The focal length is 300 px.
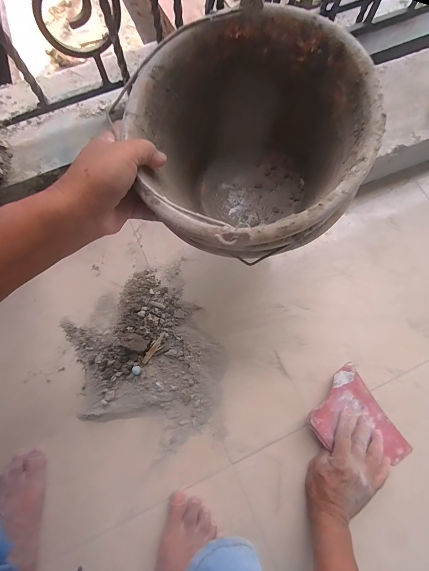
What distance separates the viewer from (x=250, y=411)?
20.54 inches

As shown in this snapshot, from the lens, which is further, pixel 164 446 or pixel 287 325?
pixel 287 325

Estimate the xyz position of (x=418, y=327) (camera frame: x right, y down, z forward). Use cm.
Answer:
(38.1, 7.7, 55.3)

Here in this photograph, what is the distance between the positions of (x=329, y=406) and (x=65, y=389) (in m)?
0.456

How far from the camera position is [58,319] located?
56.4 cm

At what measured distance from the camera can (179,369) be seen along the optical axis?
1.760 feet

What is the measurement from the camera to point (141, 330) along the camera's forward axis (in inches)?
21.39

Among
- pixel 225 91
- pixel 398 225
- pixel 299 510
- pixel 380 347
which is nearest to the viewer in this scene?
pixel 225 91

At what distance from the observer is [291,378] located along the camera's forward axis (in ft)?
1.746

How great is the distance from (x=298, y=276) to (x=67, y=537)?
0.583 m

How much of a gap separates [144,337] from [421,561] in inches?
22.09

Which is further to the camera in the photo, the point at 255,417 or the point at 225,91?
the point at 255,417

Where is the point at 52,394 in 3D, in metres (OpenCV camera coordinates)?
(-0.285, 0.192, 0.529)

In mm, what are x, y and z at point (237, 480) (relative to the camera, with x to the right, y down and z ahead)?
(38, 320, 495)

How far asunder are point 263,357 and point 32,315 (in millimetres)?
439

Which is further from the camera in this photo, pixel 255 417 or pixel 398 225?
pixel 398 225

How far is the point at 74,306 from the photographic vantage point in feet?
1.888

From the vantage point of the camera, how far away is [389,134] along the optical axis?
0.550m

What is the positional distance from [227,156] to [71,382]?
465 mm

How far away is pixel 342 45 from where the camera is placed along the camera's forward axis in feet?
0.928

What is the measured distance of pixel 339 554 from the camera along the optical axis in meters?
0.401

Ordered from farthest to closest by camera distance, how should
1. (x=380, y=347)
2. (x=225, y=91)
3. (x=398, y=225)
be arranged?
(x=398, y=225), (x=380, y=347), (x=225, y=91)

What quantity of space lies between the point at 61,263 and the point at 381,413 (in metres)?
0.641
